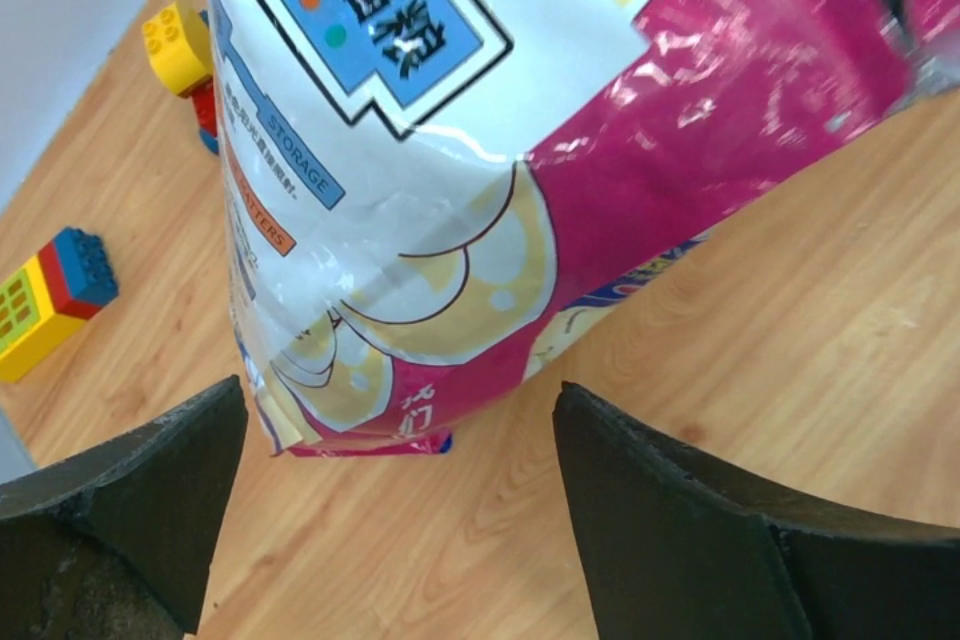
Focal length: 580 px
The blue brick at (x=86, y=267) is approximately 3.5 cm in width.
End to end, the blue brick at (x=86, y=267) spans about 6.6 cm.
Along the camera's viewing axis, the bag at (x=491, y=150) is 9.2 cm out.
